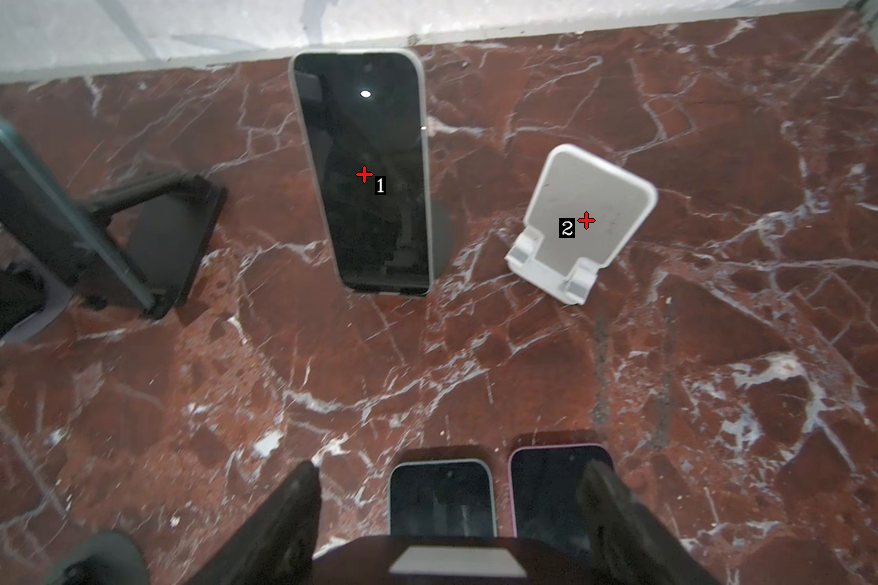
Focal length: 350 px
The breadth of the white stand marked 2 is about 2.6 inches.
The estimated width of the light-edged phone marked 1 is 2.8 inches.
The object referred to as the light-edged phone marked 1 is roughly 5.7 inches long.
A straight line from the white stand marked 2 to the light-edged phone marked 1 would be 5.7 inches long.
